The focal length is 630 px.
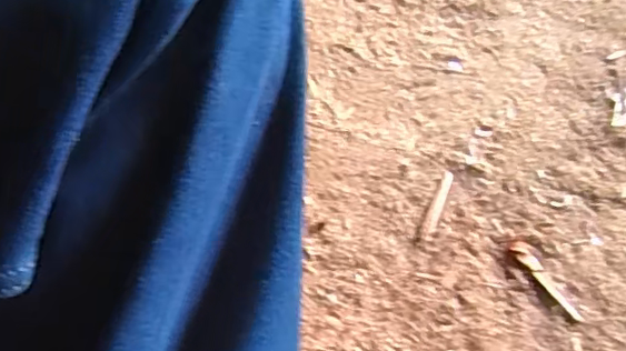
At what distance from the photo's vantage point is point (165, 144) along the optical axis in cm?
22.2

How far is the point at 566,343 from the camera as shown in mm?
573

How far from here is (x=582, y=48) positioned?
0.85 m

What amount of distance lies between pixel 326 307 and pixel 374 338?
0.05 m

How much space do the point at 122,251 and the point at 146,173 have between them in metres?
0.03

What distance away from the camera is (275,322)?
0.899 feet

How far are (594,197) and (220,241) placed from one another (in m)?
0.54

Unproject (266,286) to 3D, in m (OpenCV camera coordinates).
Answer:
(-0.020, 0.048, 0.271)

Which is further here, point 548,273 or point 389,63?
point 389,63

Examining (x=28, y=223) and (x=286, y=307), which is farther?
(x=286, y=307)

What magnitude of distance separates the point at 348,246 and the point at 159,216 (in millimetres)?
420

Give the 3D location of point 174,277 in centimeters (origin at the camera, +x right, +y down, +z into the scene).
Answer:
(-5.2, 3.8, 23.5)

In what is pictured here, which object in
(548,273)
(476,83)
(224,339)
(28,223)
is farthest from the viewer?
(476,83)

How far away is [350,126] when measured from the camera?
28.87 inches

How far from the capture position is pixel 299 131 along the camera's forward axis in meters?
0.28

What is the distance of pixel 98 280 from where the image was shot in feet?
0.72

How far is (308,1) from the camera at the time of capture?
2.869 ft

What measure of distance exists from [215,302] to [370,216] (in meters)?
0.41

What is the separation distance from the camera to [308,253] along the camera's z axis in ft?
2.05

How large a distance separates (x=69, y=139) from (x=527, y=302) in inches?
19.91

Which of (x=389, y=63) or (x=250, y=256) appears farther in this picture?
(x=389, y=63)

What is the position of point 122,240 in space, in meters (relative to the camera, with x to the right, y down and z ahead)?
(-0.067, 0.023, 0.221)

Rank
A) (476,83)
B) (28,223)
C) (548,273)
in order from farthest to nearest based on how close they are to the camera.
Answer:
1. (476,83)
2. (548,273)
3. (28,223)
